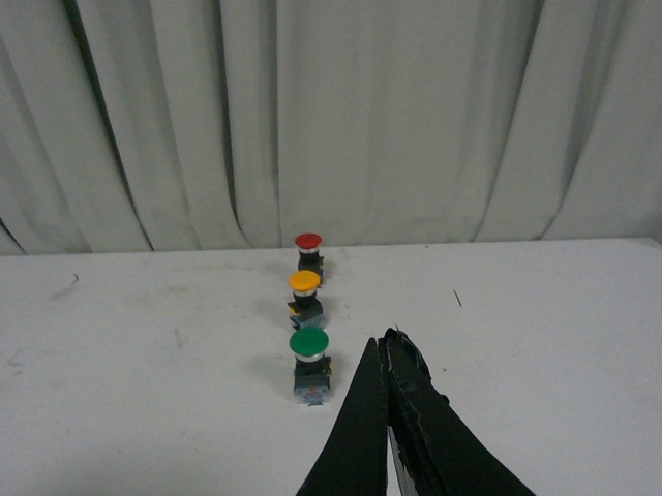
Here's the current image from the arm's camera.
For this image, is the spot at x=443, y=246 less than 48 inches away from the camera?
yep

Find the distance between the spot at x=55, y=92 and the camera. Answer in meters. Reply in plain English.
The spot at x=55, y=92 sits 0.561 meters from the camera.

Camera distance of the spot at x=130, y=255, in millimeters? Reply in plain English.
From the lens, the spot at x=130, y=255 is about 718 millimeters away.

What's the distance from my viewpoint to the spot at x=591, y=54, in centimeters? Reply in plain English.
The range from the camera to the spot at x=591, y=54 is 54.9 centimeters.

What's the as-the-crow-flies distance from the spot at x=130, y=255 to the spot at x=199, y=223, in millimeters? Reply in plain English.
As the crow flies, the spot at x=130, y=255 to the spot at x=199, y=223 is 144 millimeters.

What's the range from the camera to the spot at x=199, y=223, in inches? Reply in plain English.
From where the picture was taken, the spot at x=199, y=223 is about 27.1 inches away.

